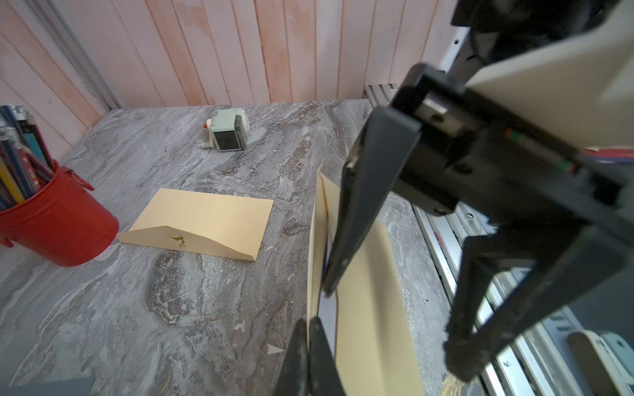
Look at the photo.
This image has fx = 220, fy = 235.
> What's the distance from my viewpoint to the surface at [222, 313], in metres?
0.277 m.
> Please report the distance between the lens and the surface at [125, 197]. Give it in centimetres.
40.5 cm.
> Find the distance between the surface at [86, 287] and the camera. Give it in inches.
11.9 in.
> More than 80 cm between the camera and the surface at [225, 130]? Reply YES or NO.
NO.
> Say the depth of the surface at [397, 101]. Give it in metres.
0.103 m.
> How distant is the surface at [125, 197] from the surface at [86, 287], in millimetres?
159 mm.
